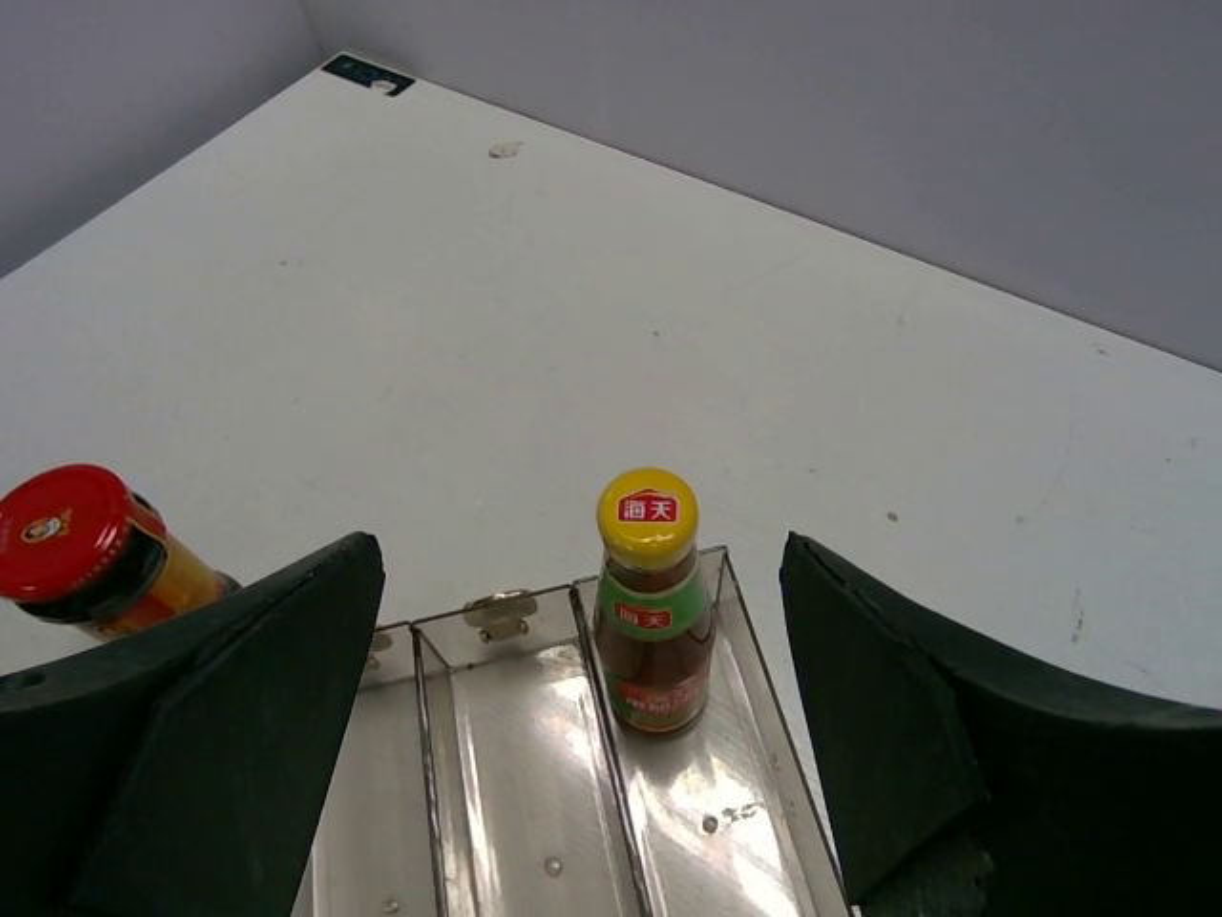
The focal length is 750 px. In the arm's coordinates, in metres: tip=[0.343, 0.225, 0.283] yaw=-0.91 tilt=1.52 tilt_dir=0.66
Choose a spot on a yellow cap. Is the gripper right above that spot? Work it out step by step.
Yellow cap: at (646, 507)
Spot straight below the gripper: (635, 821)
Error right in the picture ~ 0.012 m
Error up in the picture ~ 0.058 m
Picture right, in the arm's axes = (cos(yaw), sin(yaw)) = (cos(-0.91), sin(-0.91)) = (0.614, -0.790)
Picture up, in the arm's axes = (-sin(yaw), cos(yaw)) = (0.790, 0.614)
Move = error right * picture right + error up * picture up = 0.012 * (0.614, -0.790) + 0.058 * (0.790, 0.614) = (0.053, 0.026) m
Target = tip + move = (0.343, 0.225) + (0.053, 0.026) = (0.396, 0.251) m
Length of the move = sqrt(0.053**2 + 0.026**2) = 0.059 m
Lined up (within 0.02 m)? 0.059 >= 0.02, so no
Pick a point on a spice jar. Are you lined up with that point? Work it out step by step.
Spice jar: at (90, 558)
Spot straight below the gripper: (635, 821)
Error right in the picture ~ -0.224 m
Error up in the picture ~ 0.079 m
Picture right, in the arm's axes = (cos(yaw), sin(yaw)) = (cos(-0.91), sin(-0.91)) = (0.614, -0.790)
Picture up, in the arm's axes = (-sin(yaw), cos(yaw)) = (0.790, 0.614)
Move = error right * picture right + error up * picture up = -0.224 * (0.614, -0.790) + 0.079 * (0.790, 0.614) = (-0.075, 0.225) m
Target = tip + move = (0.343, 0.225) + (-0.075, 0.225) = (0.268, 0.450) m
Length of the move = sqrt((-0.075)**2 + 0.225**2) = 0.237 m
Lined up (within 0.02 m)? 0.237 >= 0.02, so no
